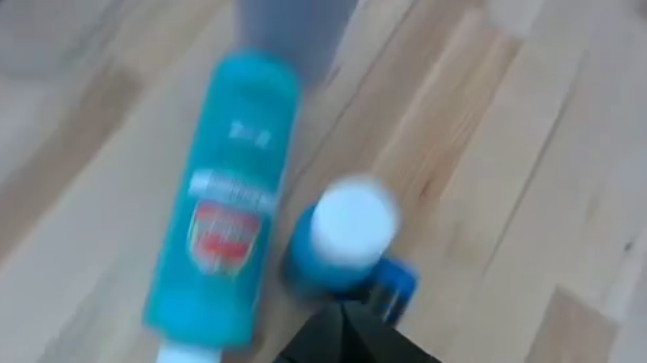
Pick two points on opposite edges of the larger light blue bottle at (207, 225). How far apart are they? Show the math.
True size ≈ 4.3 cm
Edge pixels: (172, 219), (269, 238)
Size in the image = √((269 − 172)² + (238 − 219)²) = 99 px
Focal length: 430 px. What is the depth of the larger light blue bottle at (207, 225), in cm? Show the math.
Distance from the camera = focal length × true size ÷ size in the image = 430 × 4.3 ÷ 99 = 18.7 cm
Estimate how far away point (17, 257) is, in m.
0.21
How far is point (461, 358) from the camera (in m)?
0.23
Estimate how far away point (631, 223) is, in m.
0.27
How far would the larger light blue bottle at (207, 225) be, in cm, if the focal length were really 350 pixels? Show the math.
Distance from the camera = focal length × true size ÷ size in the image = 350 × 4.3 ÷ 99 = 15.2 cm
